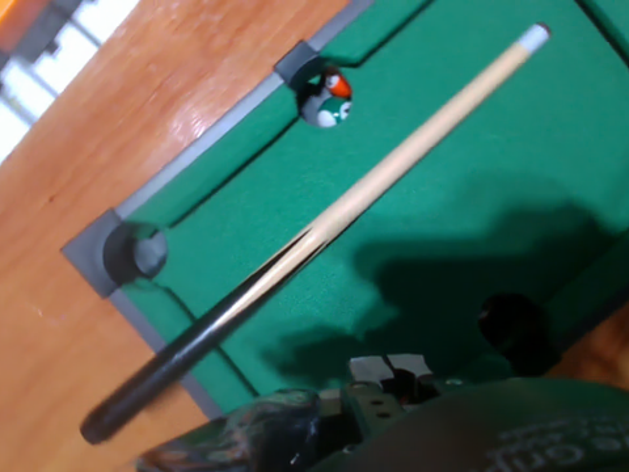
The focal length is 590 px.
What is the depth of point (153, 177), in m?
0.342
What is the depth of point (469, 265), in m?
0.357
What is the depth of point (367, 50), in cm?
33.6
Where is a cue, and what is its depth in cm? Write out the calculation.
Pixel: (171, 365)
Opposite edges: (85, 439), (548, 31)
Size in pixels = sqrt((548 - 85)**2 + (439 - 31)**2) = 617 px
Actual size ~ 34.9 cm
Depth = focal length * actual size / size in pixels = 590 * 34.9 / 617 = 33.4 cm
